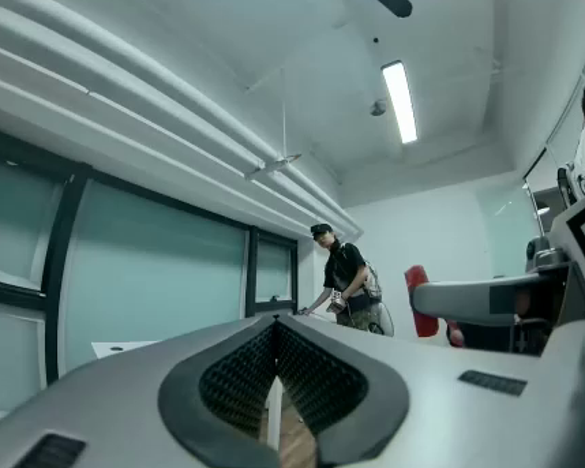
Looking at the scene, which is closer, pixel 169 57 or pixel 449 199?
pixel 169 57

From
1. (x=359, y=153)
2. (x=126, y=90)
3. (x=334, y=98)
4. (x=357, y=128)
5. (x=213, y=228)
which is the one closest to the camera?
(x=126, y=90)

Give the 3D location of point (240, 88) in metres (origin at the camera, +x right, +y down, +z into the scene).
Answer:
(-0.514, -1.500, 1.774)

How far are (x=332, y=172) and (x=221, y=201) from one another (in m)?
2.651

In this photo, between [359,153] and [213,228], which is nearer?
[213,228]

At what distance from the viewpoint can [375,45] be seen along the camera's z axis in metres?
1.517

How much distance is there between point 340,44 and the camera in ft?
4.986

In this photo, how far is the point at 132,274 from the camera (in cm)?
118.7

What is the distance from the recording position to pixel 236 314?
196.9cm

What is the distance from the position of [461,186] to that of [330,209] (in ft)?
7.516

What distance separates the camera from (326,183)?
3.403 meters

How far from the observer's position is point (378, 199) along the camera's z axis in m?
3.429

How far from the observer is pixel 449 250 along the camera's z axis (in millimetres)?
2683

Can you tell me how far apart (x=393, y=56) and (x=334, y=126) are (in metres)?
1.190

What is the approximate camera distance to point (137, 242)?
1.237m

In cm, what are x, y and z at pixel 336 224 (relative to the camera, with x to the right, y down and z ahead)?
(62.7, -13.4, 293.0)

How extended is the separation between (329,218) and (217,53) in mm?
2293

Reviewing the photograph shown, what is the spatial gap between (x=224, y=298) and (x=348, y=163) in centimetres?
308.6

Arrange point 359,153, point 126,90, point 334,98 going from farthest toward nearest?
point 359,153, point 334,98, point 126,90

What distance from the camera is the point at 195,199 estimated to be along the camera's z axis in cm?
150.5

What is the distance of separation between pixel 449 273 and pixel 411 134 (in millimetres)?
2010

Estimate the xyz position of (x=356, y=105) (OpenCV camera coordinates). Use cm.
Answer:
(84.8, -162.7, 231.4)
